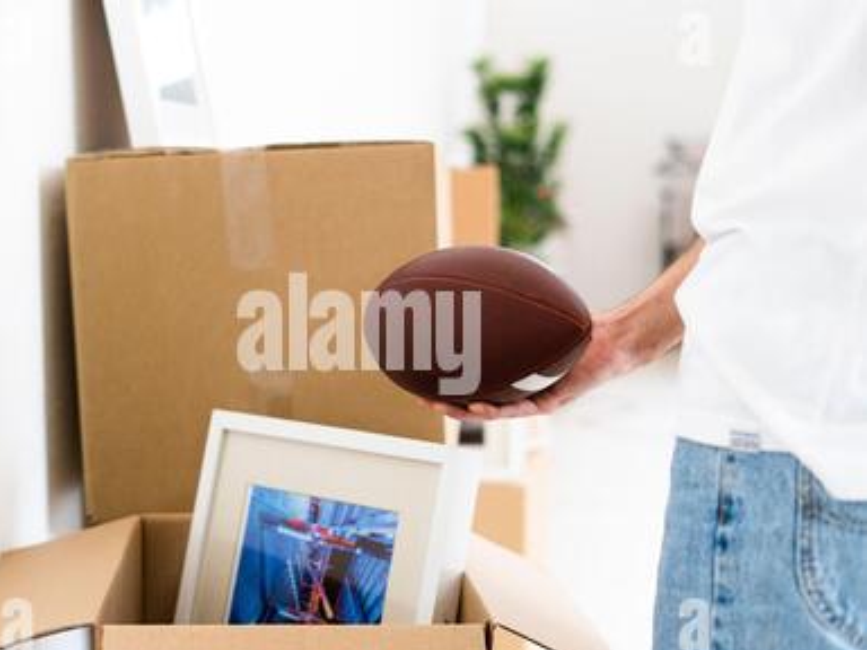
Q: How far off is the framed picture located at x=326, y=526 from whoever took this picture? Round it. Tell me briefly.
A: The camera sees the framed picture located at x=326, y=526 at a depth of 189 cm.
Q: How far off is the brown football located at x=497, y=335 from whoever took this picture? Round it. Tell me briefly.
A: The camera sees the brown football located at x=497, y=335 at a depth of 177 cm.
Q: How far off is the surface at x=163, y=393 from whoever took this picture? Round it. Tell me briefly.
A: The camera sees the surface at x=163, y=393 at a depth of 201 cm.
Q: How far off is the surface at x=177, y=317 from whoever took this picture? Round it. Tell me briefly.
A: The camera sees the surface at x=177, y=317 at a depth of 200 cm.
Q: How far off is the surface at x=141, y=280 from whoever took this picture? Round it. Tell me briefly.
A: The camera sees the surface at x=141, y=280 at a depth of 200 cm.
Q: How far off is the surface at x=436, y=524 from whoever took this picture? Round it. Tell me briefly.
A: The camera sees the surface at x=436, y=524 at a depth of 183 cm.
